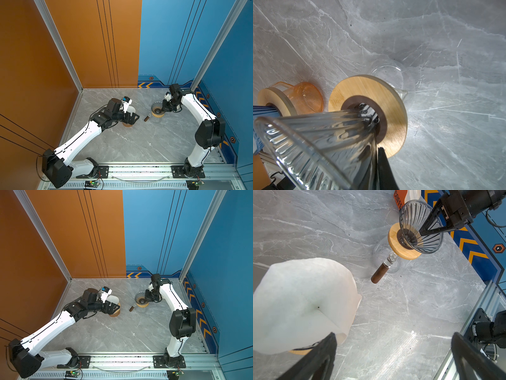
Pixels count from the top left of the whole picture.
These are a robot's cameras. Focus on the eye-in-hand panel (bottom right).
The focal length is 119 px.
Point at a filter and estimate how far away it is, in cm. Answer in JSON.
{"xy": [299, 303], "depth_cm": 17.7}
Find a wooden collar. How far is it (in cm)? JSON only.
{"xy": [403, 249], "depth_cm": 28.1}
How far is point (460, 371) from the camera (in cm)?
8.4
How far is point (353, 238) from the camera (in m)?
0.381
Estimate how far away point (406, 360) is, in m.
0.315
